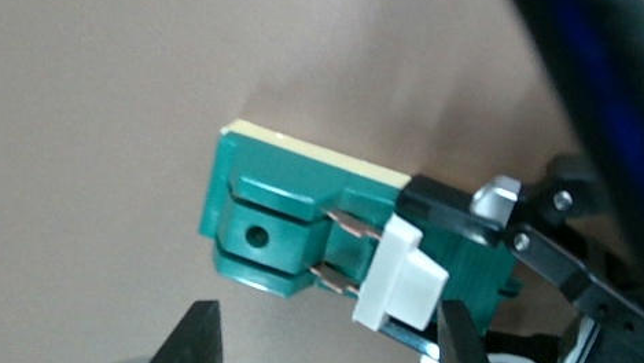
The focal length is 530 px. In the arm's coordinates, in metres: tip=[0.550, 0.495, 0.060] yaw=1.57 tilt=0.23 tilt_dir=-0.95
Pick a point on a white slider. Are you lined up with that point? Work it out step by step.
White slider: at (401, 272)
Spot straight below the gripper: (344, 288)
Gap right in the picture ≈ 0.021 m
Gap up in the picture ≈ 0.011 m
Picture right, in the arm's axes = (cos(yaw), sin(yaw)) = (cos(1.57), sin(1.57)) = (0.001, 1.000)
Picture up, in the arm's axes = (-sin(yaw), cos(yaw)) = (-1.000, 0.001)
Move = gap right × picture right + gap up × picture up = 0.021 × (0.001, 1.000) + 0.011 × (-1.000, 0.001) = (-0.011, 0.021) m
Goal = tip + move = (0.550, 0.495) + (-0.011, 0.021) = (0.539, 0.516) m
Distance to move = √((-0.011)² + 0.021²) = 0.024 m
Lined up (within 0.02 m)? 0.024 ≥ 0.02, so no
